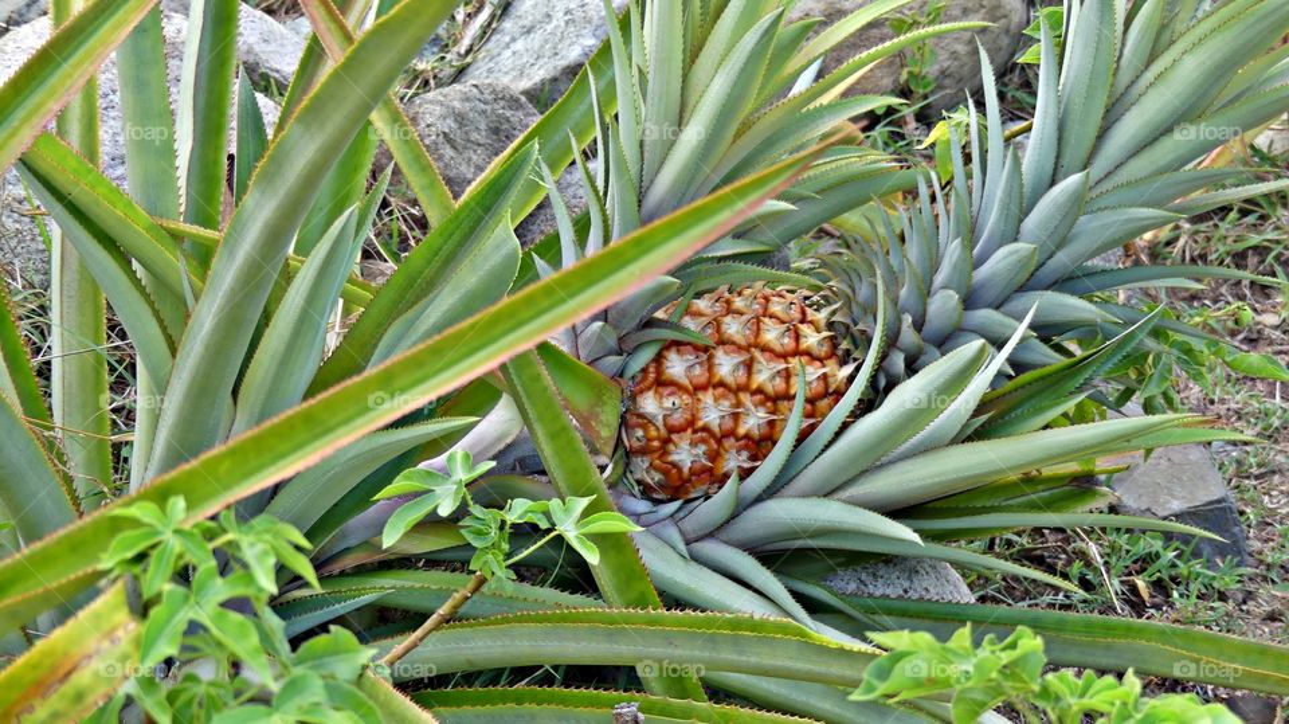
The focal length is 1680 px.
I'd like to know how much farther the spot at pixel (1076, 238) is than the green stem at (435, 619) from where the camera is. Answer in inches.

9.0 in.

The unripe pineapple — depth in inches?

40.4 in.

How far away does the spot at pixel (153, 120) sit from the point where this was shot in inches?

38.1 in.

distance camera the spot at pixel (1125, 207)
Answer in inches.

40.2 in.

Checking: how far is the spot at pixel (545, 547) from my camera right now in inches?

39.3 in.

